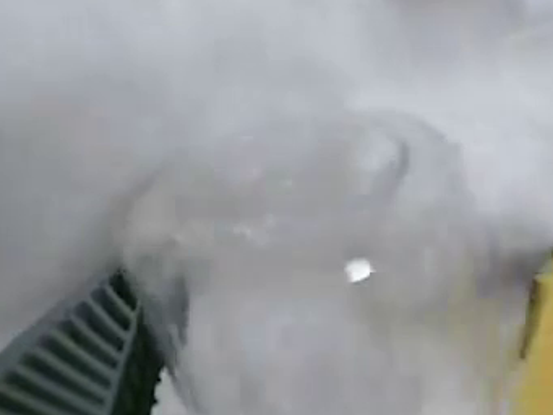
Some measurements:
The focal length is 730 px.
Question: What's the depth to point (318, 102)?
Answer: 110 millimetres

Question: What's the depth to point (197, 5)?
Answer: 103 millimetres

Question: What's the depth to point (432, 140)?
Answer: 112 millimetres

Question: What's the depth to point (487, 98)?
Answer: 111 millimetres

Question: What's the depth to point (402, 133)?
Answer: 111 millimetres

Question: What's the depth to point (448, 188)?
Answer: 114 millimetres

